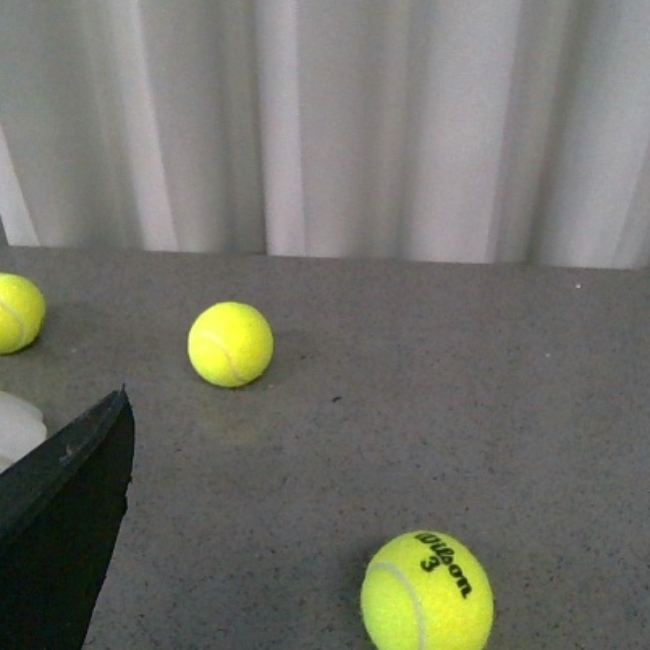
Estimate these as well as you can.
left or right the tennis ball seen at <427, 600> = right
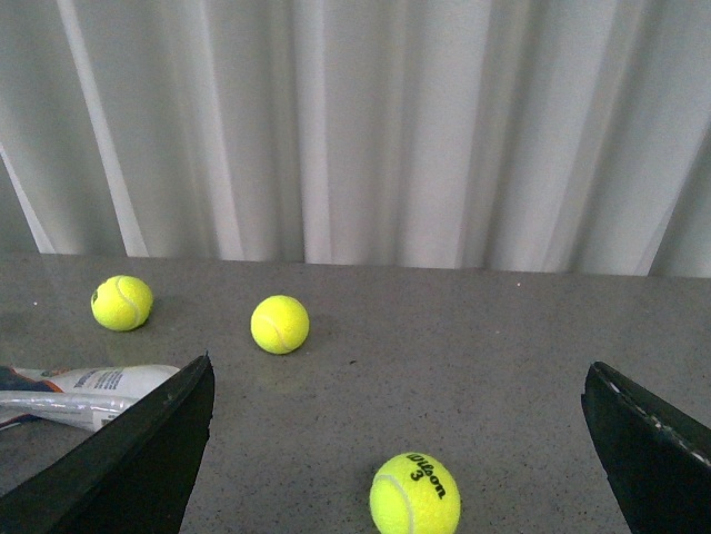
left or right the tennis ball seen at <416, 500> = right
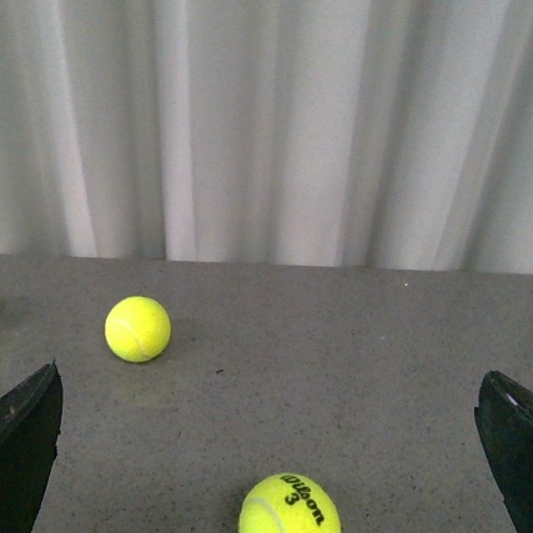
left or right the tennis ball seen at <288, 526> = right
